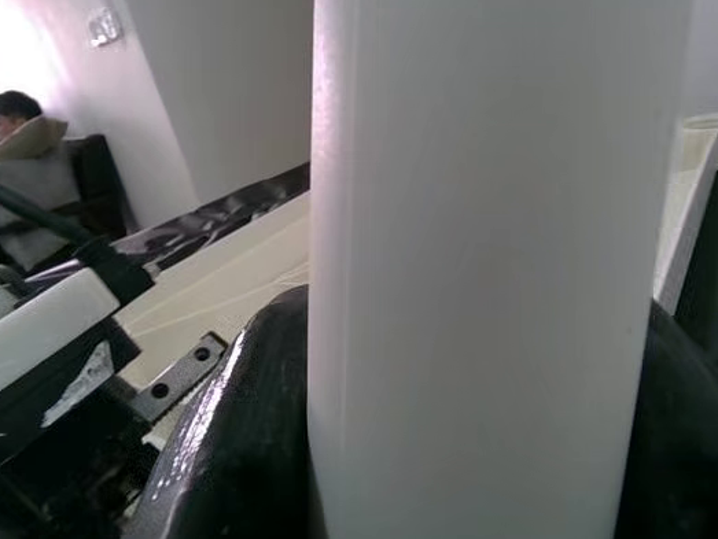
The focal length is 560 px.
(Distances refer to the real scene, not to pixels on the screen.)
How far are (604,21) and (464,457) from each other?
0.147 feet

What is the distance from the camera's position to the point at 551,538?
0.06m

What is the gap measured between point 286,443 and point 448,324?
21mm

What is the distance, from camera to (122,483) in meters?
0.17

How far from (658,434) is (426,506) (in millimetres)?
25

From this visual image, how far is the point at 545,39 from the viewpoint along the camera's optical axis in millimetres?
51

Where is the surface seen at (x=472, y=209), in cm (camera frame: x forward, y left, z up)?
(5.4, -1.1, 0.6)

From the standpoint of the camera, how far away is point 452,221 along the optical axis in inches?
2.14

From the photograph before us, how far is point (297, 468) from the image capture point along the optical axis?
0.192ft

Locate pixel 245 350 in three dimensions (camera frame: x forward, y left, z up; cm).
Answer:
(6.5, 1.3, -0.9)

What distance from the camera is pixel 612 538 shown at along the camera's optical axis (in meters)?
0.06

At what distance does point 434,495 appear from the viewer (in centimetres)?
5.6

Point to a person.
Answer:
(21,154)

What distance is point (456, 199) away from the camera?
54 mm
